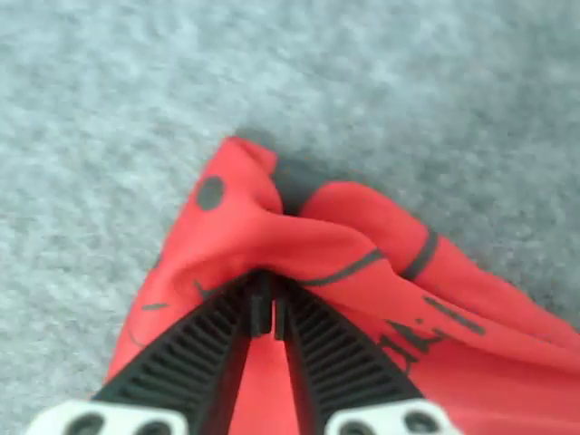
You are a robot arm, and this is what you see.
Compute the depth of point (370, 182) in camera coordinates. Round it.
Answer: about 12 cm
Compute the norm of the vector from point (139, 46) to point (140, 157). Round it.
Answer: about 3 cm
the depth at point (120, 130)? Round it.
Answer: about 11 cm
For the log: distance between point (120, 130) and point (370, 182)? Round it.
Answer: about 7 cm
